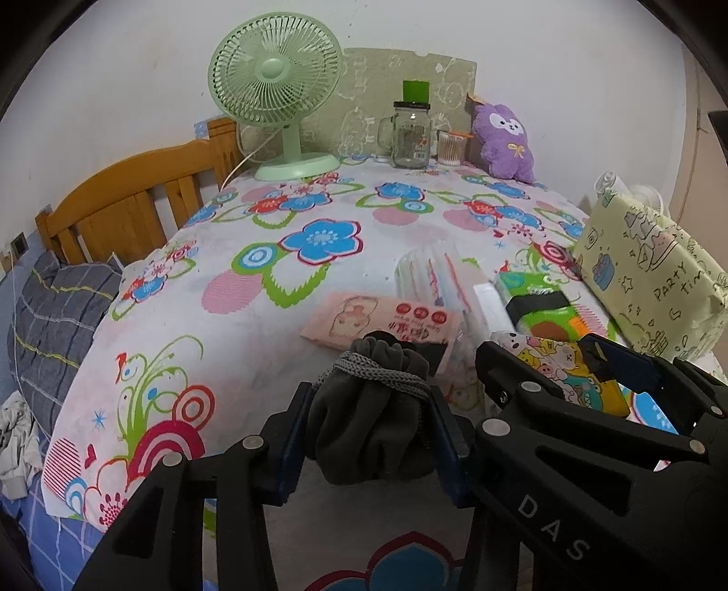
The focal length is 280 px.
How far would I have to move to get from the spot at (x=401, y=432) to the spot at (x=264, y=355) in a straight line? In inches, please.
4.2in
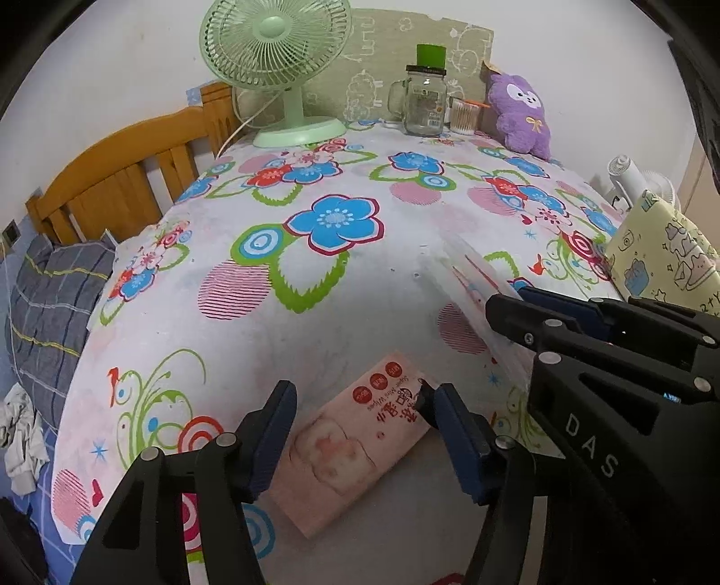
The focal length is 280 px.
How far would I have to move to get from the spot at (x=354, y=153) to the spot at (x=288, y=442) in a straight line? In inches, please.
14.5in
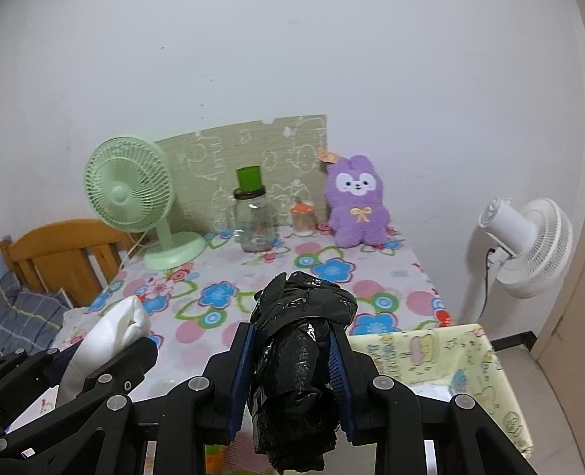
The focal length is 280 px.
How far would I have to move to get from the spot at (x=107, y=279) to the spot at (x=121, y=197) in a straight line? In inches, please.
20.3in
